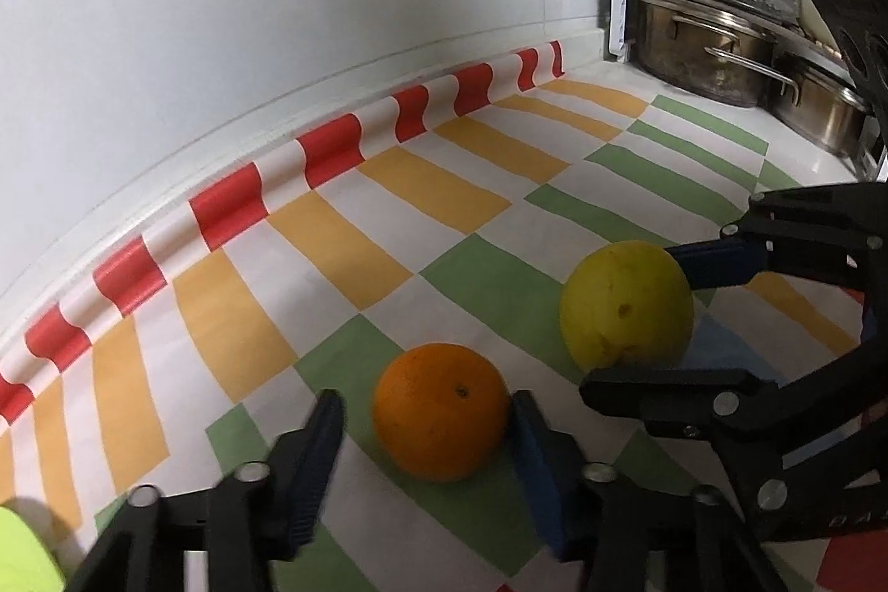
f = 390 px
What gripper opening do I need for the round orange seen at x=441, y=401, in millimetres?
roughly 38mm

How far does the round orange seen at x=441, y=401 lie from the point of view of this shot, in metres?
roughly 0.101m

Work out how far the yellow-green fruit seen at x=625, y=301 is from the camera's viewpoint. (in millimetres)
roughly 102mm

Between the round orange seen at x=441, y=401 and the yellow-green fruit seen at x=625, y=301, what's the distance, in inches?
roughly 2.3in

